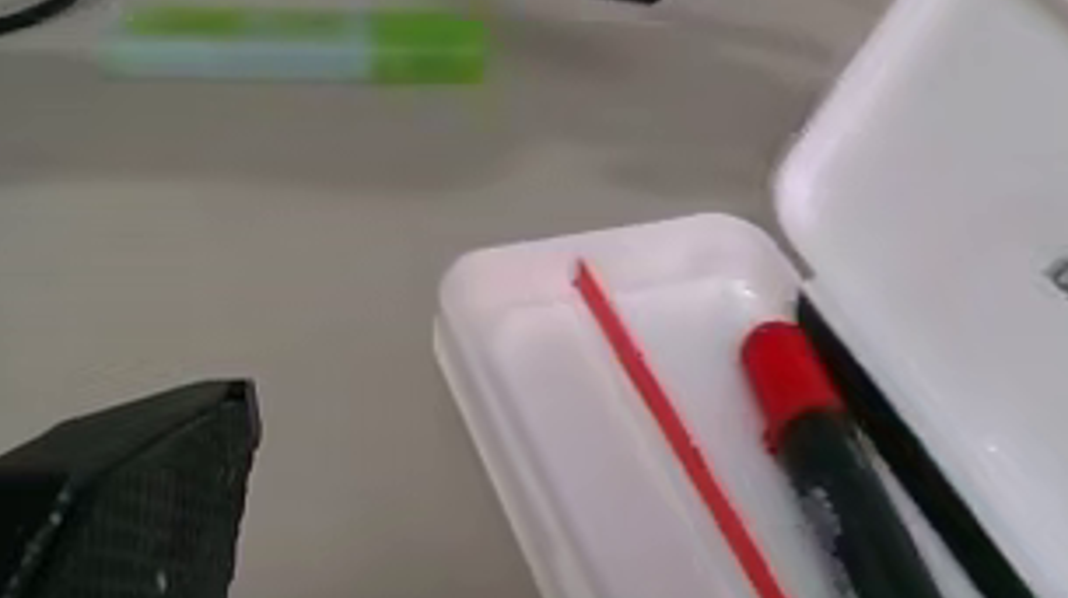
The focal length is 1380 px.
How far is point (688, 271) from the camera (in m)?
0.32
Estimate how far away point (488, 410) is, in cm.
27.1
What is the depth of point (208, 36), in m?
0.37
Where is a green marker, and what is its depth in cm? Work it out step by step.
Pixel: (292, 43)
Opposite edges: (106, 47), (488, 47)
Apparent size = 488 − 106 = 382 px
Actual size ≈ 10.2 cm
Distance = focal length × actual size ÷ apparent size = 1380 × 10.2 ÷ 382 = 36.8 cm
